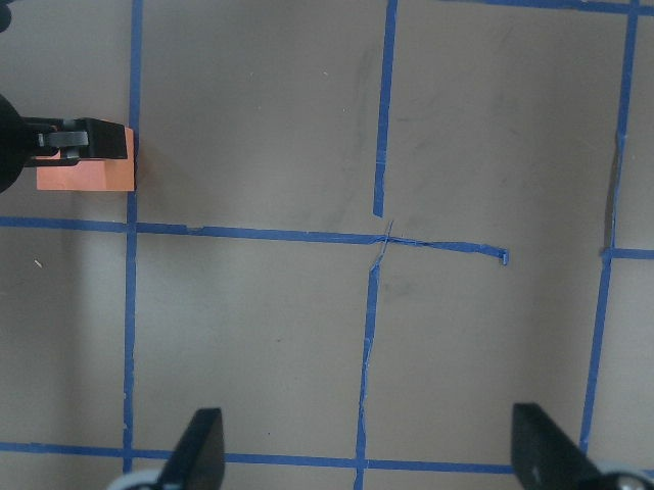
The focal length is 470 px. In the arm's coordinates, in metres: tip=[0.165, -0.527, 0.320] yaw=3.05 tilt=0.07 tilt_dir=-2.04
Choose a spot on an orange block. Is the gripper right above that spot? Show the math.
Orange block: at (92, 174)
Spot straight below the gripper: (335, 291)
Offset right in the image ≈ -0.211 m
Offset up in the image ≈ 0.116 m
Image right, in the arm's axes = (cos(yaw), sin(yaw)) = (cos(3.05), sin(3.05)) = (-0.996, 0.091)
Image up, in the arm's axes = (-sin(yaw), cos(yaw)) = (-0.091, -0.996)
Move = offset right · image right + offset up · image up = -0.211 · (-0.996, 0.091) + 0.116 · (-0.091, -0.996) = (0.200, -0.135) m
Target = tip + move = (0.165, -0.527) + (0.200, -0.135) = (0.365, -0.662) m
Distance to move = √(0.200² + (-0.135)²) = 0.241 m
Lined up (within 0.02 m)? 0.241 ≥ 0.02, so no
